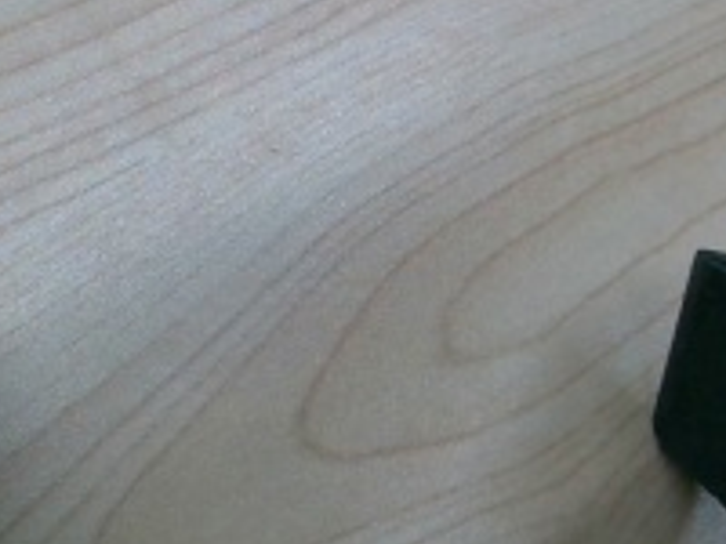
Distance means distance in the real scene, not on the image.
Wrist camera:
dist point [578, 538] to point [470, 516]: 1.3 centimetres
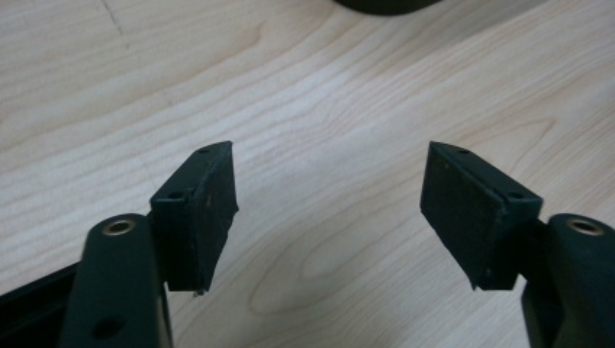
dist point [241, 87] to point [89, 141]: 7.4 centimetres
